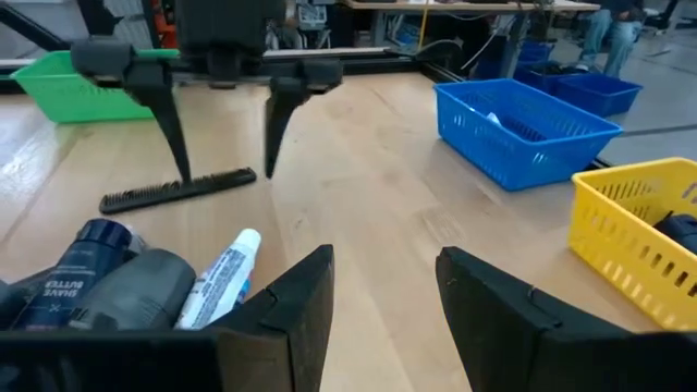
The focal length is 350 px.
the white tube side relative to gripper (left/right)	left
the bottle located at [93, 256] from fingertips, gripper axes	left: 16 cm, down: 5 cm, forward: 9 cm
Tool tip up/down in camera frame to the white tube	down
